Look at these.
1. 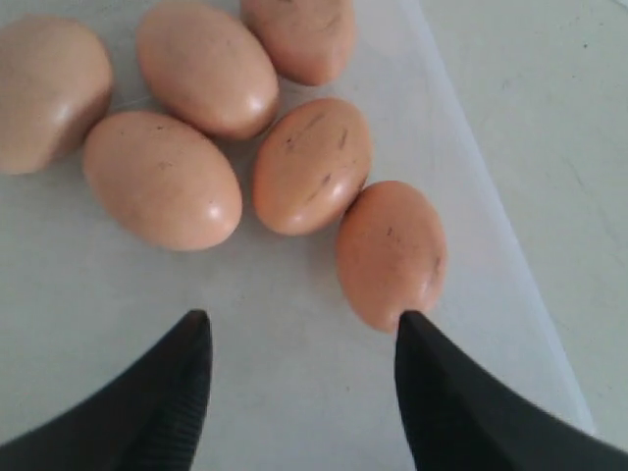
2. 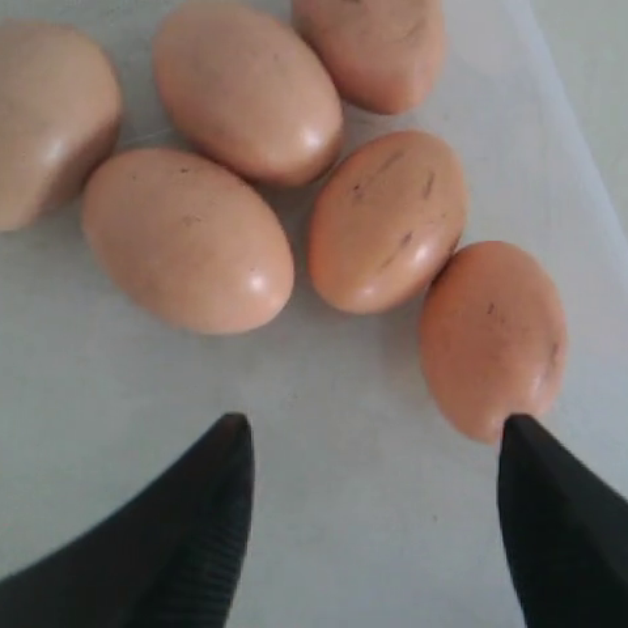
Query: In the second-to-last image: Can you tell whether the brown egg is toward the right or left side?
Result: left
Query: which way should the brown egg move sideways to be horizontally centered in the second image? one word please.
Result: right
